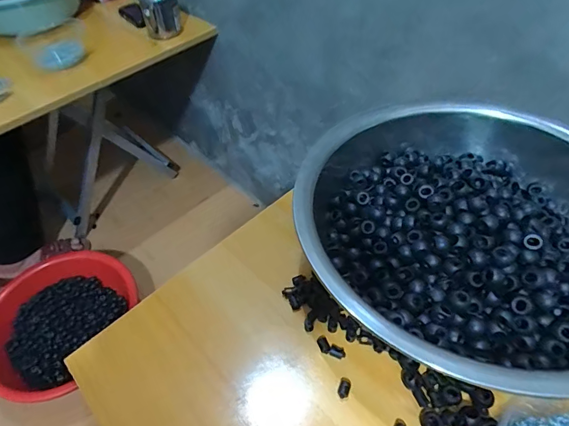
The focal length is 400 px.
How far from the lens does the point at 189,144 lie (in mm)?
1324

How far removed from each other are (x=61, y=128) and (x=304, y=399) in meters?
1.063

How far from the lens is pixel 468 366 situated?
28.9 centimetres

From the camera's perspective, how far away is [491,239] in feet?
1.208

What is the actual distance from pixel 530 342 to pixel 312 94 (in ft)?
1.919

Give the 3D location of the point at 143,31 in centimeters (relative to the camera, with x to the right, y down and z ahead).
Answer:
(-31.1, -39.8, 84.4)

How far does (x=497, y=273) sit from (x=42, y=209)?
1199 mm

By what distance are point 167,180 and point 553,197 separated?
1.004 metres

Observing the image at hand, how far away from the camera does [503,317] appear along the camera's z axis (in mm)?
354

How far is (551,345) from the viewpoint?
33.8 centimetres

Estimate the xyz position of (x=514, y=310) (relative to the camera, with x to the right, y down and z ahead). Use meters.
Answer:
(0.189, 0.081, 0.347)

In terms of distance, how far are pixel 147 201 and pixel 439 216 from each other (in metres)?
0.963

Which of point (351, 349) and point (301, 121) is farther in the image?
point (301, 121)

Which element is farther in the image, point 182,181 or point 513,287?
point 182,181

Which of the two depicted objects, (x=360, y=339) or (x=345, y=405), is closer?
(x=345, y=405)

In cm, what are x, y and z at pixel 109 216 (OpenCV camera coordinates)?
(-53.0, 1.0, 115.7)

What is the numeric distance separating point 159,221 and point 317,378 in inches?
35.57

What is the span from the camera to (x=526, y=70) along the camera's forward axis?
51.2 centimetres

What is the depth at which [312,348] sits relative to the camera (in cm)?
39.4

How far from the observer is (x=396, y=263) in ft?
1.313

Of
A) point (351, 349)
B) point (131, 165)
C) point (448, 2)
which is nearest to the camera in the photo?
point (351, 349)

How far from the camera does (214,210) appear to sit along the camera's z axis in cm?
116.9

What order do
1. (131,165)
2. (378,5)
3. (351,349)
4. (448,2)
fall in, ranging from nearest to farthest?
(351,349) → (448,2) → (378,5) → (131,165)
